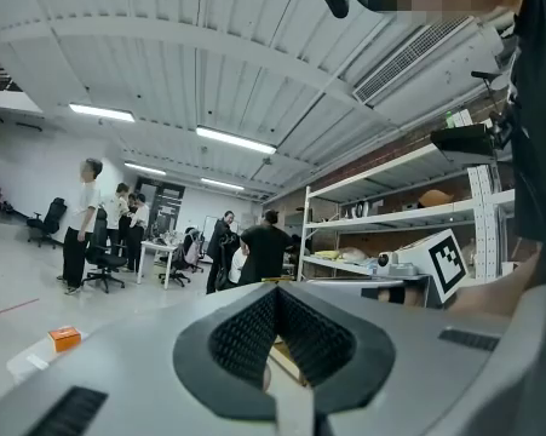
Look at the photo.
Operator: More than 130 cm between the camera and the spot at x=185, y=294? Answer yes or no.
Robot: yes
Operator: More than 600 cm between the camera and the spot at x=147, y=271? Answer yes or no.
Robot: no
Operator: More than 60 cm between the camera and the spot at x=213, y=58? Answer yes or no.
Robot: yes
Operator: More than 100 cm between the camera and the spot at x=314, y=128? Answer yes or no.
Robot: yes
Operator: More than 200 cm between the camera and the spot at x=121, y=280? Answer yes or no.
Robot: yes
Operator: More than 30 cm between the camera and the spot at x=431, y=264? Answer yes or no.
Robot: no
